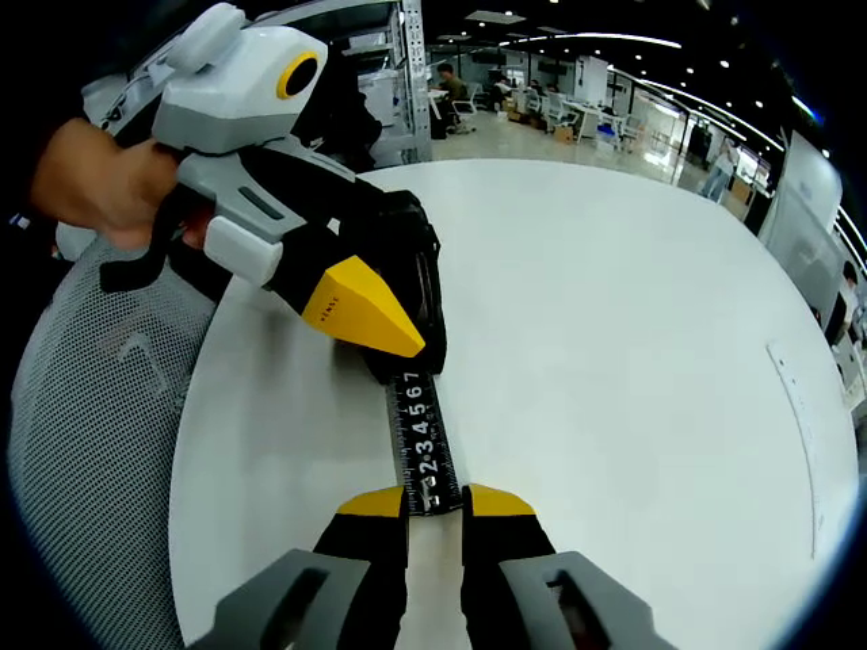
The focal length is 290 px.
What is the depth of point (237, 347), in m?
0.192
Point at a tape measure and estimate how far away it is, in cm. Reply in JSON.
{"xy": [426, 466], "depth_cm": 11.2}
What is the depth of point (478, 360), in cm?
16.9
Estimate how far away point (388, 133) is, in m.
1.017
